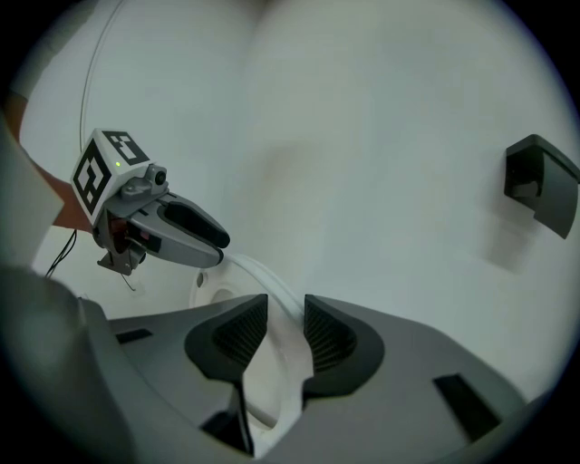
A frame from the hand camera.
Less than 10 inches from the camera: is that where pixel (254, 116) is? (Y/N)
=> N
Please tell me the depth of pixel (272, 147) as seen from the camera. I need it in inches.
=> 17.5 inches
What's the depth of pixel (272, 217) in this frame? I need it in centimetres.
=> 49.9 centimetres
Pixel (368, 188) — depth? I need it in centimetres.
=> 27.8 centimetres
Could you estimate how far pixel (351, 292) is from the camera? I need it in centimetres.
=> 34.3 centimetres
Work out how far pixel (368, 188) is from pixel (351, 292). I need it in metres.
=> 0.274 metres
